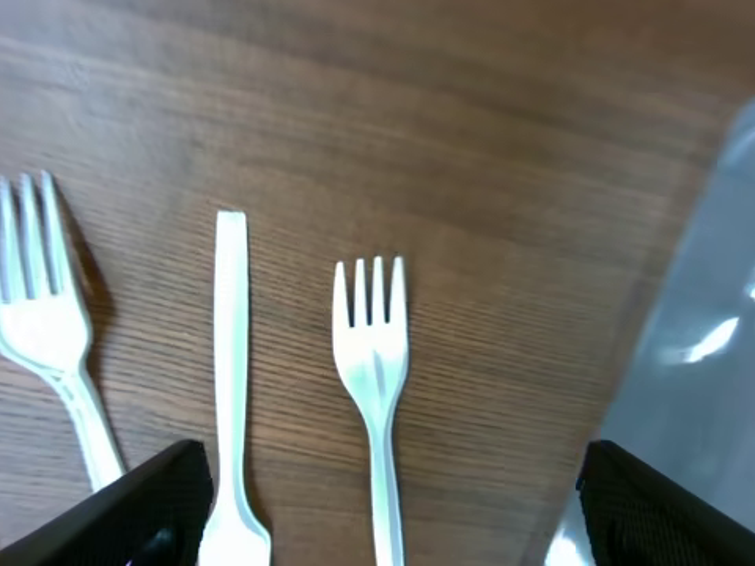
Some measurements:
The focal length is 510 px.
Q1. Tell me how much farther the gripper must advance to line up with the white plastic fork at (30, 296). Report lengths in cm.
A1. about 7.1 centimetres

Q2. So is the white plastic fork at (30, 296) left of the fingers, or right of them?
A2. left

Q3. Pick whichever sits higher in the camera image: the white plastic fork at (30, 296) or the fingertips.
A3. the white plastic fork at (30, 296)

